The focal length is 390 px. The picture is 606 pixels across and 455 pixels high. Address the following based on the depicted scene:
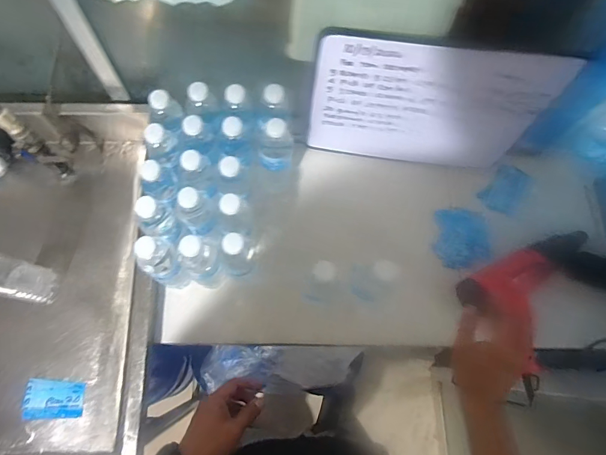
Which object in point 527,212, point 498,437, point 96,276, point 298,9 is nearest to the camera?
point 498,437

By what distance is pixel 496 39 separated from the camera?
2.385 feet

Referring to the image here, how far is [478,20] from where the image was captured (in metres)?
0.735

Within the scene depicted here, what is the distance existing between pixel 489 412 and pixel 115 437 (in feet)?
1.830

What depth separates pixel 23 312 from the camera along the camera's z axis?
0.651m

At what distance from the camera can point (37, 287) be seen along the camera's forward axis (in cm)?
61.9

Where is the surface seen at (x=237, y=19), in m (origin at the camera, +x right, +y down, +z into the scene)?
(-0.114, -0.354, 0.673)

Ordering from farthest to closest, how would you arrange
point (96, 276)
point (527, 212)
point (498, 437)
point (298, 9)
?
point (527, 212)
point (96, 276)
point (298, 9)
point (498, 437)

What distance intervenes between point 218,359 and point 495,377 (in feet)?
2.285

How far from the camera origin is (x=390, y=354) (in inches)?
56.74

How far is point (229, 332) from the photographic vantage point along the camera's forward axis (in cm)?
68.6

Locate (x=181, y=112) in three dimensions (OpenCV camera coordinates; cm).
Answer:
(-21.2, -19.7, 66.9)

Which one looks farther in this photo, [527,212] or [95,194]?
[527,212]

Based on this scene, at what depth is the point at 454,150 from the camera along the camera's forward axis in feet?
2.583

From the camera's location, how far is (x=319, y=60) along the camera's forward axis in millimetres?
627

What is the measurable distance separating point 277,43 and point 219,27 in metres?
0.108

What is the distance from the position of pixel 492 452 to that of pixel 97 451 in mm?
578

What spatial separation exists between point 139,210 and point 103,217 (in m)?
0.208

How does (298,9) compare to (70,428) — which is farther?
(70,428)

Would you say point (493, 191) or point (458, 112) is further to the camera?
point (493, 191)

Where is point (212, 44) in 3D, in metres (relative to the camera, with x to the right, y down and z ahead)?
(-0.159, -0.317, 0.683)

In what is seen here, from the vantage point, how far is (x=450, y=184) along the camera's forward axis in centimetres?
85.2

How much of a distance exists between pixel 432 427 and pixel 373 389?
23.3 centimetres
